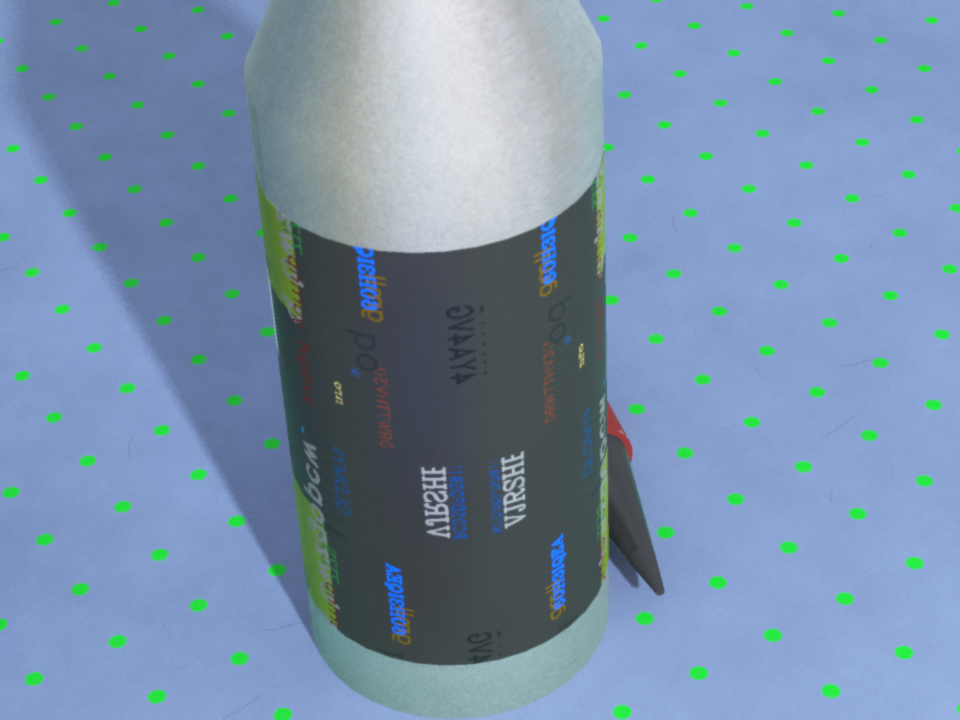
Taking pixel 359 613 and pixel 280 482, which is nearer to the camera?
pixel 359 613

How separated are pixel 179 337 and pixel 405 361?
0.545ft

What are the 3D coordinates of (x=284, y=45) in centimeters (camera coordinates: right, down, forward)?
(-3.2, -5.2, 37.8)

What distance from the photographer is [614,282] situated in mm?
562

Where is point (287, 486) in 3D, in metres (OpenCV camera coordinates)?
(-0.042, 0.028, 0.508)

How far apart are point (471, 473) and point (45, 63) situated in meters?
0.290

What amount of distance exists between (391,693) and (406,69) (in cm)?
14.0

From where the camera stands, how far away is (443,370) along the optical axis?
398 millimetres

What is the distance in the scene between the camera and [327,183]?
379mm

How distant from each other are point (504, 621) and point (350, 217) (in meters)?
0.096

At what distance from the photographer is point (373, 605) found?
0.438 metres

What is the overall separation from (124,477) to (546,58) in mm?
180

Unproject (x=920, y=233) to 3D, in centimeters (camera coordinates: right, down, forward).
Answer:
(10.9, -3.1, 57.2)

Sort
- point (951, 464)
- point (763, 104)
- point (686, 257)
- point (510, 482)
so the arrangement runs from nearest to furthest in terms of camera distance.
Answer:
point (510, 482) → point (951, 464) → point (686, 257) → point (763, 104)

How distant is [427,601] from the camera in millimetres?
433

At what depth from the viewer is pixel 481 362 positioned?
1.305ft

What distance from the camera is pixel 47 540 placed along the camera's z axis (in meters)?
0.498

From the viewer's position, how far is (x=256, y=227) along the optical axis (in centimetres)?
58.6

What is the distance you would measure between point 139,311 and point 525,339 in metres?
0.185

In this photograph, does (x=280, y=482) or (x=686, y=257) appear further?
(x=686, y=257)

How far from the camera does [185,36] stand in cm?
66.3

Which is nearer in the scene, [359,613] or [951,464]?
[359,613]

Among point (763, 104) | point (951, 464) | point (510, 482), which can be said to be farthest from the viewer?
point (763, 104)
